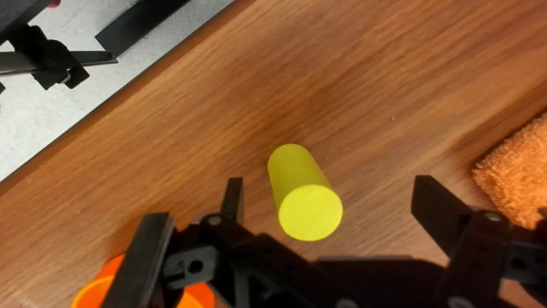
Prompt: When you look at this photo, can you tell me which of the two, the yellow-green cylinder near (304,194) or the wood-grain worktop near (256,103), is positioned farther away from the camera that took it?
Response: The wood-grain worktop.

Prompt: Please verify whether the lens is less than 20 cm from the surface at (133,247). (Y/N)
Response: Y.

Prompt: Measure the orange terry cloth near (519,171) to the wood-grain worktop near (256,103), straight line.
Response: Around 15.9 cm.

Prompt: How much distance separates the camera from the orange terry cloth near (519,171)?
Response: Around 18.3 cm.

